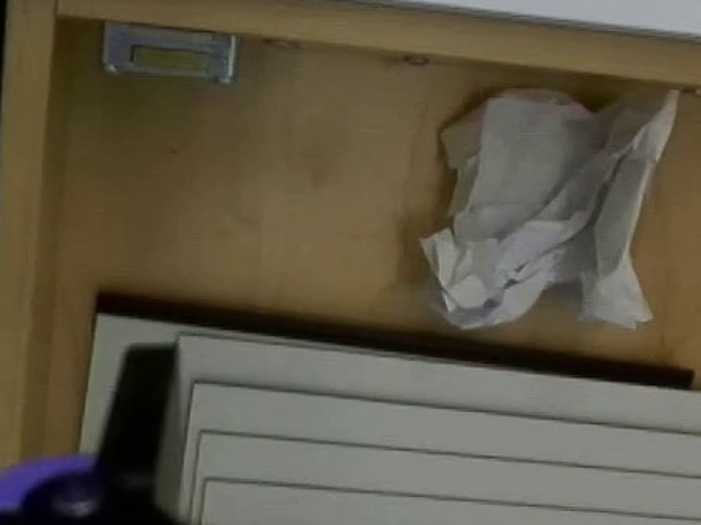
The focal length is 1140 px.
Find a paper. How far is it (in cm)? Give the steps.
Pixel: (553, 160)
Endpoints: (547, 288), (549, 91)
Size in pixels = sqrt((549 - 547)^2 + (288 - 91)^2) = 197 px
True size ≈ 7.0 cm
Depth = focal length * true size / size in pixels = 1140 * 7.0 / 197 = 40.5 cm
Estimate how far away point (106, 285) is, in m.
0.412
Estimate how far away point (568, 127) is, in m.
0.399
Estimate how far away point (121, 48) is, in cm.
32.7
